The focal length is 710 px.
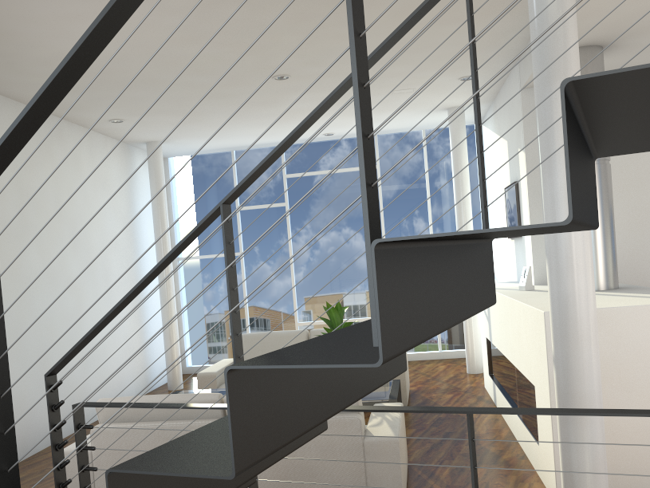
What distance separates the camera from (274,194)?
770cm

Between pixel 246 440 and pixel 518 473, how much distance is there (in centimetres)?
281

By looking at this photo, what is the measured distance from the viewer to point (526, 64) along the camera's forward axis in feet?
15.5

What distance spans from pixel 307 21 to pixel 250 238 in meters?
4.14

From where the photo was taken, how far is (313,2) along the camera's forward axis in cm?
355

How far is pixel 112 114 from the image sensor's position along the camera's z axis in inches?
217

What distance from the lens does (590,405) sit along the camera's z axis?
2.34 m

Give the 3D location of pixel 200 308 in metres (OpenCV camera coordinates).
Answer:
(-1.38, 0.71, 7.78)

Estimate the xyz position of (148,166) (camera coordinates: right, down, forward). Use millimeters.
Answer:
(-1698, -747, 6794)

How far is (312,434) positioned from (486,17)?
295 cm

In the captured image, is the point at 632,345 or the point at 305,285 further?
the point at 305,285

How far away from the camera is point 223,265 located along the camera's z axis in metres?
7.76

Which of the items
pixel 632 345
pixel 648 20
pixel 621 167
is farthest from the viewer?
pixel 621 167

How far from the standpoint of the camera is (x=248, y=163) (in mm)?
7742

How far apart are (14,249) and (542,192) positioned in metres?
3.56

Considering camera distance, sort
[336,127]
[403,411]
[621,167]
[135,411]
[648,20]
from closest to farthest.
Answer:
[403,411] → [135,411] → [648,20] → [621,167] → [336,127]

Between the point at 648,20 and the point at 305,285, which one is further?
the point at 305,285

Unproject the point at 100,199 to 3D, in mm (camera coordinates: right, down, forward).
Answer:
(-1936, -381, 6038)

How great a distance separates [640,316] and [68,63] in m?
2.62

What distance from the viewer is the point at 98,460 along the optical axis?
3216mm

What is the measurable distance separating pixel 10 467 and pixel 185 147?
245 inches

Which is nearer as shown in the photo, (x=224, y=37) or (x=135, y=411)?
(x=135, y=411)

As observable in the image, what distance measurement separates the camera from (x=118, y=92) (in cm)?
486
